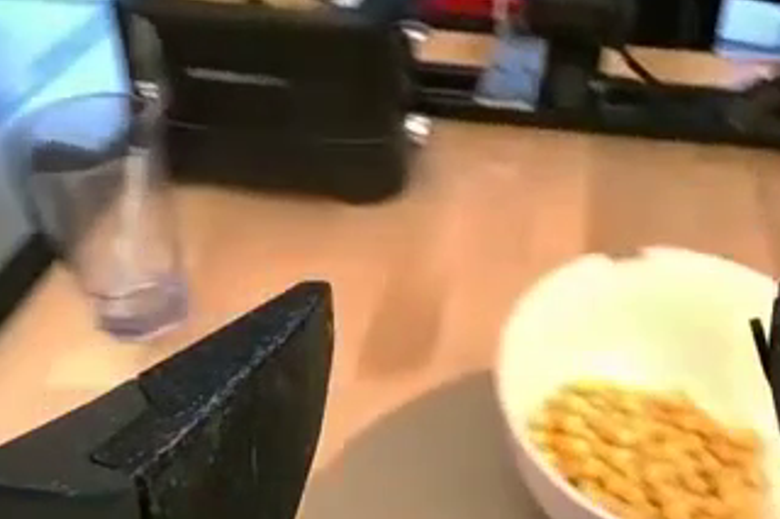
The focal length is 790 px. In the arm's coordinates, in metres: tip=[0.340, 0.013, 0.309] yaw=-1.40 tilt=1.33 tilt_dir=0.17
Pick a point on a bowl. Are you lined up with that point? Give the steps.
Bowl: at (632, 322)
Spot straight below the gripper: below the image
Error right in the image ~ 0.093 m
Error up in the image ~ 0.259 m
Image right, in the arm's axes = (cos(yaw), sin(yaw)) = (cos(-1.40), sin(-1.40)) = (0.170, -0.985)
Image up, in the arm's axes = (-sin(yaw), cos(yaw)) = (0.985, 0.170)
Move = error right * image right + error up * image up = 0.093 * (0.170, -0.985) + 0.259 * (0.985, 0.170) = (0.271, -0.048) m
Target = tip + move = (0.340, 0.013) + (0.271, -0.048) = (0.611, -0.035) m
Distance to move = sqrt(0.271**2 + (-0.048)**2) = 0.275 m
Lined up (within 0.02 m)? 0.275 >= 0.02, so no
